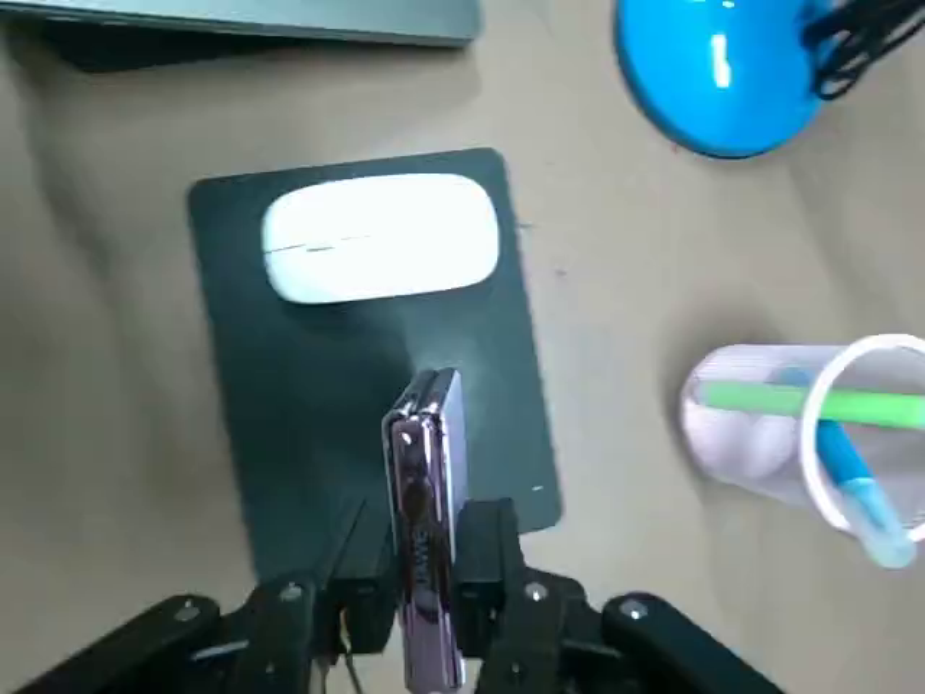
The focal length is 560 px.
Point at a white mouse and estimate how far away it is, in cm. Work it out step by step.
Position in the image: (380, 239)
Endpoints: (263, 248), (498, 225)
Apparent span = √((498 − 263)² + (248 − 225)²) = 236 px
Actual span ≈ 11.3 cm
Distance = focal length × actual span / apparent span = 560 × 11.3 / 236 = 26.8 cm
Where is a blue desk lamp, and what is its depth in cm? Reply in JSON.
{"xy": [721, 73], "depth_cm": 31.8}
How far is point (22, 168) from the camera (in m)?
0.257
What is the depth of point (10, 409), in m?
0.256
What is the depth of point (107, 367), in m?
0.264
